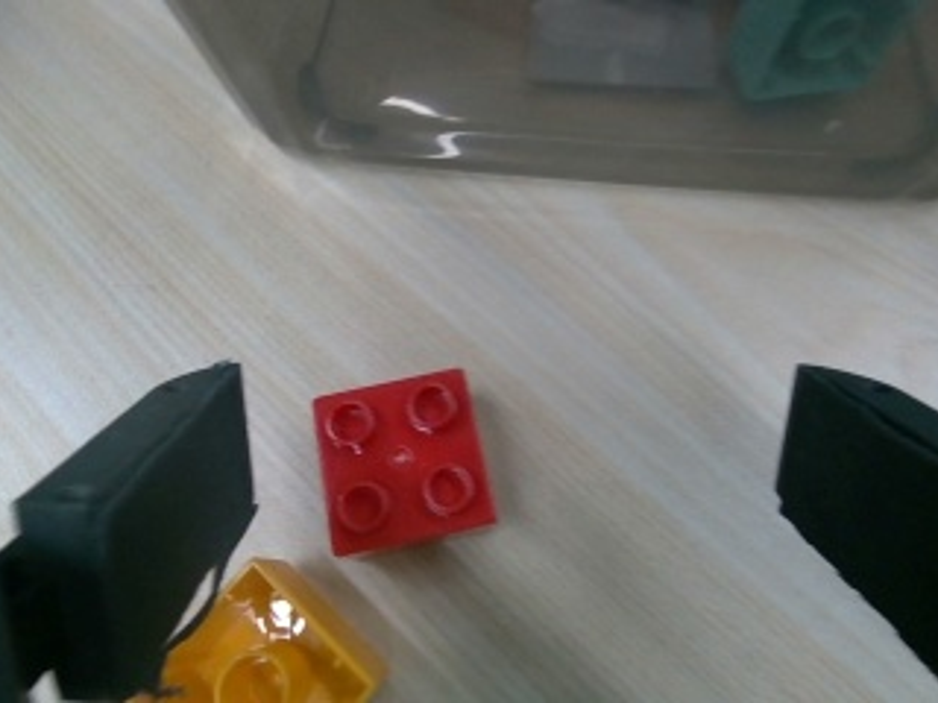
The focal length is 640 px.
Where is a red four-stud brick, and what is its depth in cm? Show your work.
Location: (405, 458)
Edge pixels: (384, 385), (417, 543)
Apparent size = √((417 - 384)² + (543 - 385)²) = 161 px
Actual size ≈ 3.2 cm
Depth = focal length × actual size / apparent size = 640 × 3.2 / 161 = 12.7 cm
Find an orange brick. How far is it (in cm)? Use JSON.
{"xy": [265, 654], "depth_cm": 11.3}
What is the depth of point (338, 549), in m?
0.12
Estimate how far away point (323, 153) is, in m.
0.17
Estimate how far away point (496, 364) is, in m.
0.15
